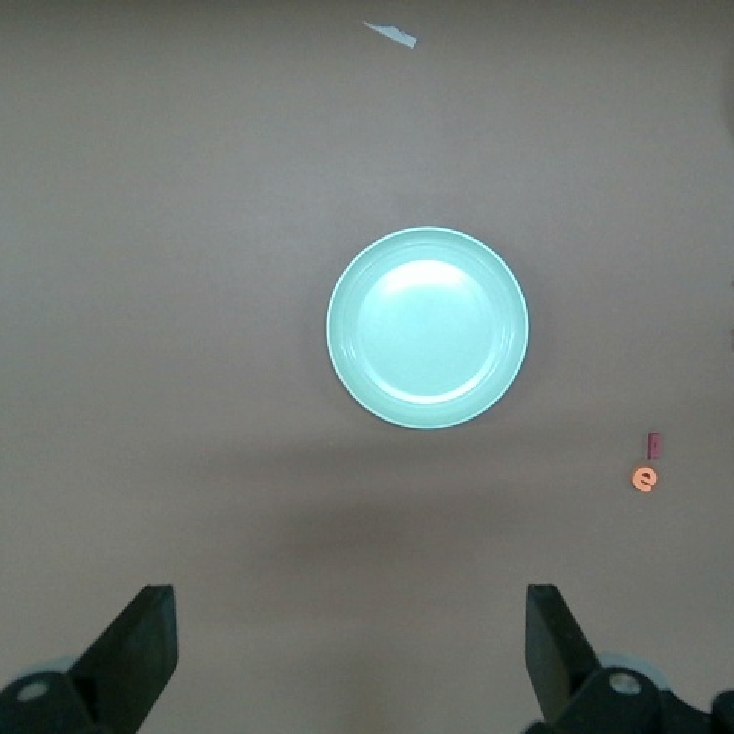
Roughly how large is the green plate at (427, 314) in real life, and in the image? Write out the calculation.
True size ~ 19.7 cm
Edge pixels: (427, 228), (427, 428)
Size in pixels = 428 - 228 = 200 px
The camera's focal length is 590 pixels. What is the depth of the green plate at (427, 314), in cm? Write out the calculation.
Depth = focal length * true size / size in pixels = 590 * 19.7 / 200 = 58.1 cm
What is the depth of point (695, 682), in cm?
65.5
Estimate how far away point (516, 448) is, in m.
0.621
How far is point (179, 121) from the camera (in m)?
0.579
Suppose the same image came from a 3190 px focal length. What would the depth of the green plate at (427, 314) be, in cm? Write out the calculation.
Depth = focal length * true size / size in pixels = 3190 * 19.7 / 200 = 314.2 cm
